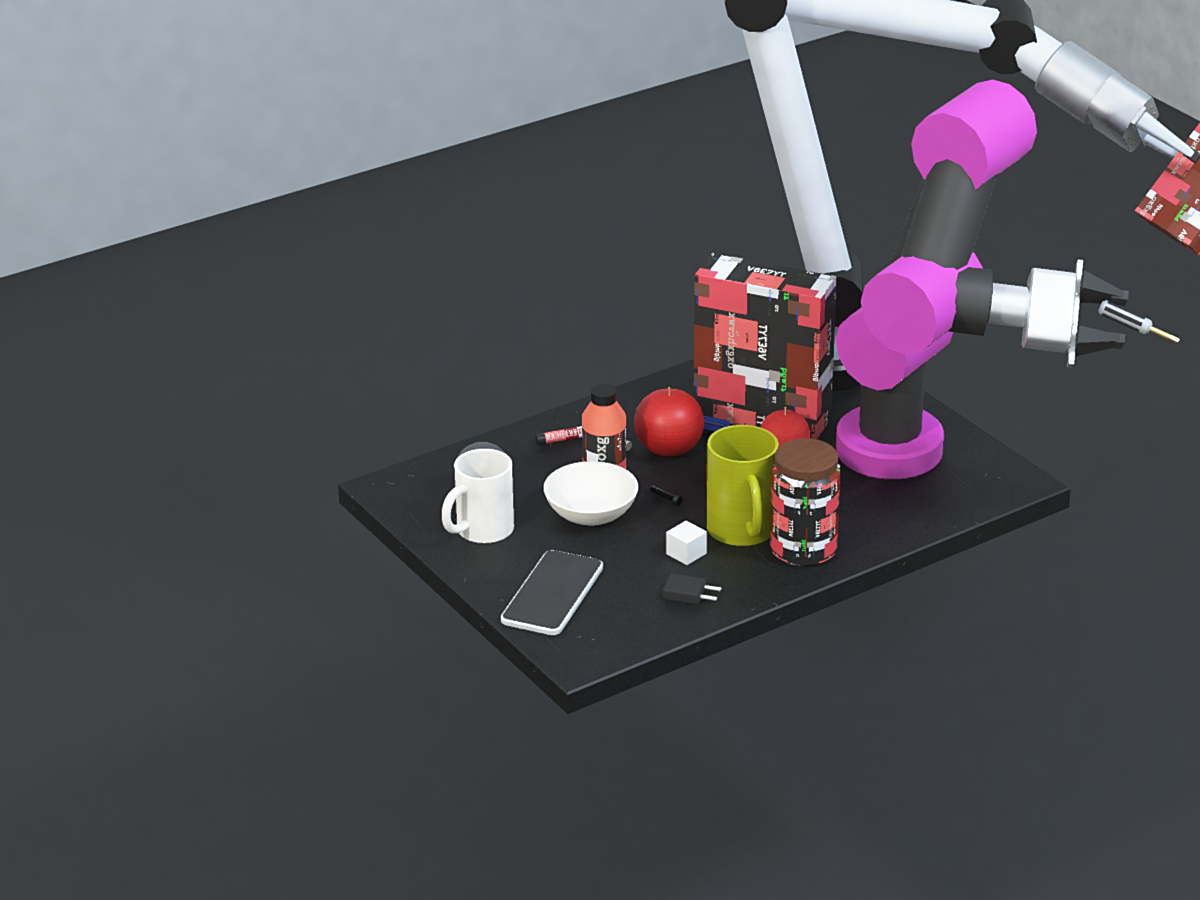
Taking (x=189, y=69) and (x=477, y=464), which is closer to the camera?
(x=477, y=464)

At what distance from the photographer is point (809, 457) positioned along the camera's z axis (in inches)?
126.67

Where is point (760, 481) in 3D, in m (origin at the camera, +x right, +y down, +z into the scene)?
(0.182, 0.036, 3.260)

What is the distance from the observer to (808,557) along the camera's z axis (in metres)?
3.25

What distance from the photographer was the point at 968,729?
163.30 inches

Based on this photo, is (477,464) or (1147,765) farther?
(1147,765)

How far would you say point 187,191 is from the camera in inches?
215.26

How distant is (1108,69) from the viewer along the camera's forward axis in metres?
3.47

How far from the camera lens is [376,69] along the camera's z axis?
18.319ft

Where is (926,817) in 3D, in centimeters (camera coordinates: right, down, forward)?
(45.2, 50.9, 398.2)

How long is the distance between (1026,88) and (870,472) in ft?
8.95

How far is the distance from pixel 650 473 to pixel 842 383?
12.00 inches

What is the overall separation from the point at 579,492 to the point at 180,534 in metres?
1.38

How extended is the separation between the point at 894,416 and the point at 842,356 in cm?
9.7

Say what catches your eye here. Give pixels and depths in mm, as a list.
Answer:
- phone (552, 592): 3213 mm
- block (686, 542): 3252 mm

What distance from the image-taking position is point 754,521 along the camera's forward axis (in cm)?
324.3

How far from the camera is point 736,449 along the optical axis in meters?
3.32

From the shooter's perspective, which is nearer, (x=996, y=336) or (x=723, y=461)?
(x=723, y=461)
